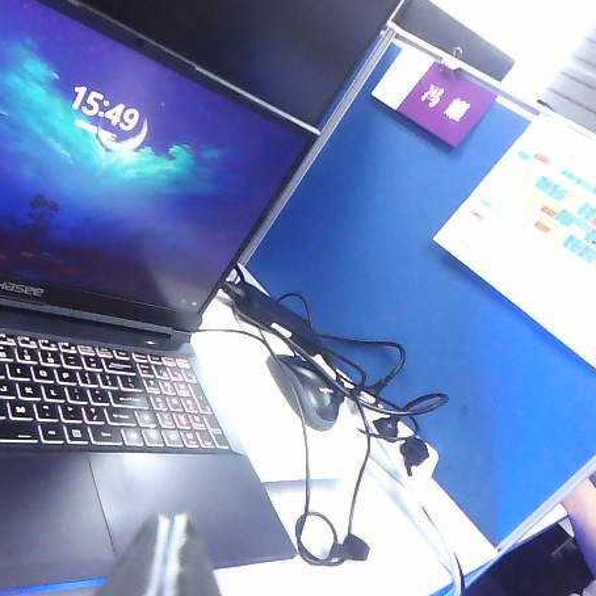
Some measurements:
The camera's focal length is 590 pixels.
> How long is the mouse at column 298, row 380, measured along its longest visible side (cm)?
Somewhere around 10.3 centimeters.
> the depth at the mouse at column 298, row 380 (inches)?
Looks like 25.1 inches.
